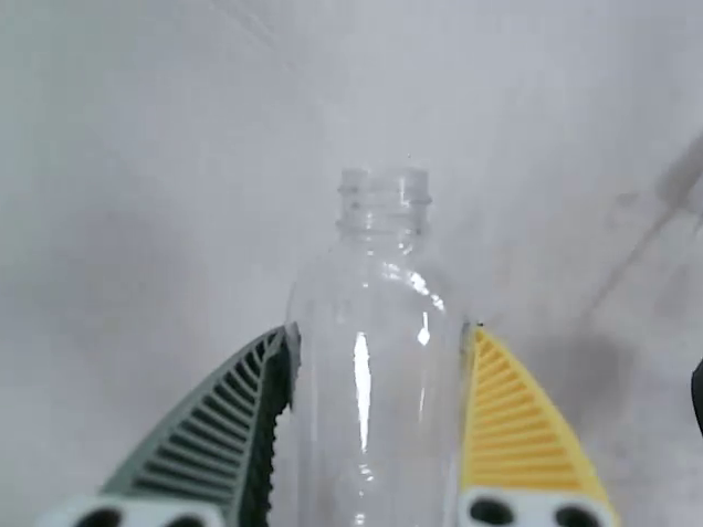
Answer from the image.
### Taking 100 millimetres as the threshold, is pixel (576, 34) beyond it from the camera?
Yes.

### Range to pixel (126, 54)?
232 millimetres.

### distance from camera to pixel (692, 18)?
228 millimetres.

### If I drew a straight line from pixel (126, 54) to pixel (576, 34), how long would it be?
206 millimetres.

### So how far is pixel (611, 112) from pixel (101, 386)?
276 millimetres.

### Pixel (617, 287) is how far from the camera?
238 millimetres.

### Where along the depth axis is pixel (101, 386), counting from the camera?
246 millimetres.

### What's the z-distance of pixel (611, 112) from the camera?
231 millimetres.

